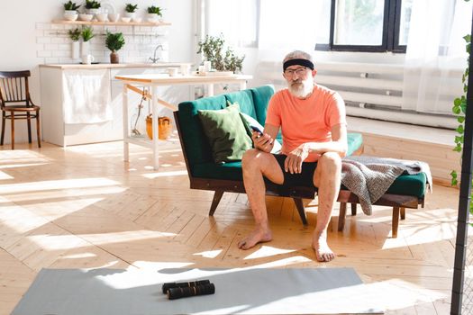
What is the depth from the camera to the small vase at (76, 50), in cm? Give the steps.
Edges: (75, 41), (75, 60)
Actual size parallel to the image plane ~ 22.0 cm
Size in the image = 60 - 41 = 19 px
Focal length ~ 610 px
Depth = focal length * actual size / size in the image = 610 * 22.0 / 19 = 706.3 cm
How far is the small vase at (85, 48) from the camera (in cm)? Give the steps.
Edges: (83, 41), (82, 56)
Actual size parallel to the image plane ~ 17.8 cm
Size in the image = sqrt((83 - 82)**2 + (56 - 41)**2) = 15 px
Depth = focal length * actual size / size in the image = 610 * 17.8 / 15 = 723.9 cm
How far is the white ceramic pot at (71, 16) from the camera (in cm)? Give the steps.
Edges: (63, 15), (78, 15)
Actual size parallel to the image plane ~ 17.2 cm
Size in the image = 78 - 63 = 15 px
Depth = focal length * actual size / size in the image = 610 * 17.2 / 15 = 699.5 cm
